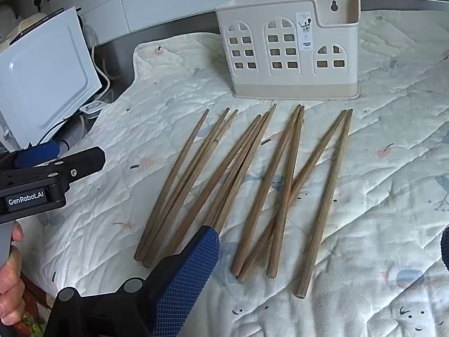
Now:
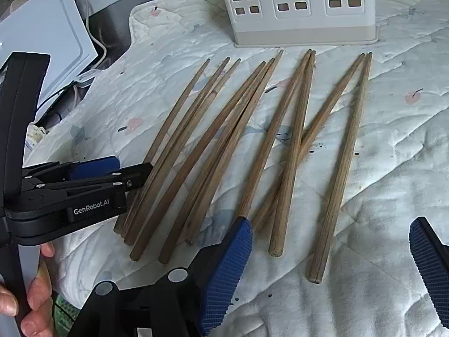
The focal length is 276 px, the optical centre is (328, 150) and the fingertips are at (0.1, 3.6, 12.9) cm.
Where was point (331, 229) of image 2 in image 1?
[313, 258]
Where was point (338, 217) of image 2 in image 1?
[319, 250]
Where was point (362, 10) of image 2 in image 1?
[345, 71]
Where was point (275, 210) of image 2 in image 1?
[271, 244]
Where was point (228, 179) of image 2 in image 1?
[232, 217]
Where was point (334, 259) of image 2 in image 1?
[315, 281]
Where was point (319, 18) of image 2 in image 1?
[308, 76]
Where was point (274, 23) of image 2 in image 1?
[269, 78]
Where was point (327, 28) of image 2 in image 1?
[315, 85]
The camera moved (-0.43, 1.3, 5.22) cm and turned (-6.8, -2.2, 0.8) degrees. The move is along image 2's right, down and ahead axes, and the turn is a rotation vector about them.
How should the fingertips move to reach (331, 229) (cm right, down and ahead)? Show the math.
In image 1: (313, 258)
Lens distortion: small
Without the rotation = (313, 258) rotated by (6.8, 2.2, -0.8) degrees = (325, 222)
Shift in y = 222 − 229 = -7 px, too small to triangulate
Depth by eye ≈ 15.4 cm
Right of the camera = (x − centre x) × depth / focal length = (331 − 328) × 15.4 / 276 = 0.2 cm
Down from the camera = (y − centre y) × depth / focal length = (229 − 150) × 15.4 / 276 = 4.4 cm
From the fingertips = (right, down, depth) − fingertips = (0.2, 4.4, 15.4) − (0.1, 3.6, 12.9) = (0.1, 0.8, 2.5) cm
Is that point where the fingertips would close? no
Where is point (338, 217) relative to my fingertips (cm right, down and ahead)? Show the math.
In image 1: (319, 250)
Lens distortion: small
Without the rotation = (319, 250) rotated by (6.8, 2.2, -0.8) degrees = (331, 214)
Shift in x = 331 − 338 = -7 px, too small to triangulate
Depth by eye ≈ 16.2 cm
Right of the camera = (x − centre x) × depth / focal length = (338 − 328) × 16.2 / 276 = 0.6 cm
Down from the camera = (y − centre y) × depth / focal length = (217 − 150) × 16.2 / 276 = 3.9 cm
From the fingertips = (right, down, depth) − fingertips = (0.6, 3.9, 16.2) − (0.1, 3.6, 12.9) = (0.5, 0.3, 3.3) cm
Is that point where the fingertips would close? no
